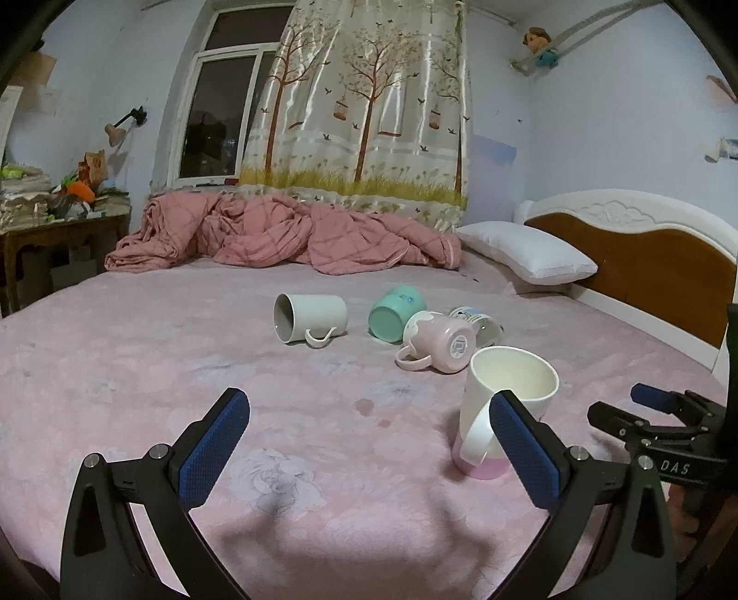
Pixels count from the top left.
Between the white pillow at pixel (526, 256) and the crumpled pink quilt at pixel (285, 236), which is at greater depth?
crumpled pink quilt
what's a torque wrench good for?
It tightens a fastener to a set torque so it isn't over- or under-tightened.
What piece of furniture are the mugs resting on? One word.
Bed
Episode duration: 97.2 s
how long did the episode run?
The episode ran for 97.2 s.
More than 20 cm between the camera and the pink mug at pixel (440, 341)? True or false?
True
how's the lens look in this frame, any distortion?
Wide-angle, with dark rounded corners
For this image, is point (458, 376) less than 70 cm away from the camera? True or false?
True
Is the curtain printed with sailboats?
No, the curtain is printed with trees, birds and hanging cages.
